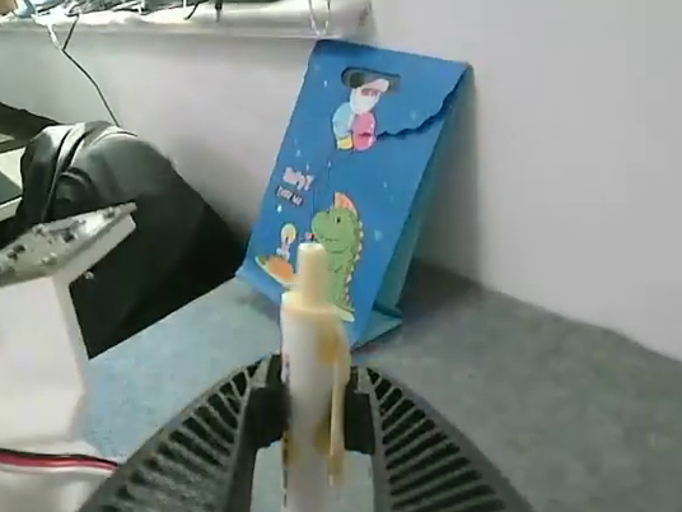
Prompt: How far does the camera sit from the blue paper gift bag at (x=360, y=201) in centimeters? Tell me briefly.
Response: It's 51.9 centimeters away.

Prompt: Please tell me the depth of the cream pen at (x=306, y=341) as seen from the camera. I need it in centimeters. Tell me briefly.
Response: Looks like 11.6 centimeters.

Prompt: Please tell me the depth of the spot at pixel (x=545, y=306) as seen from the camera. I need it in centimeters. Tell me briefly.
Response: It's 52.4 centimeters away.

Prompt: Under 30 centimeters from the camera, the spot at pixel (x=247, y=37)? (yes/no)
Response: No.

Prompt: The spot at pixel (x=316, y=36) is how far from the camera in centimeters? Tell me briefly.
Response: Around 57.1 centimeters.

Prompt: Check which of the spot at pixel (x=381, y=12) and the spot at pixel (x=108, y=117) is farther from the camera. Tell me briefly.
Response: I'd go with the spot at pixel (x=108, y=117).

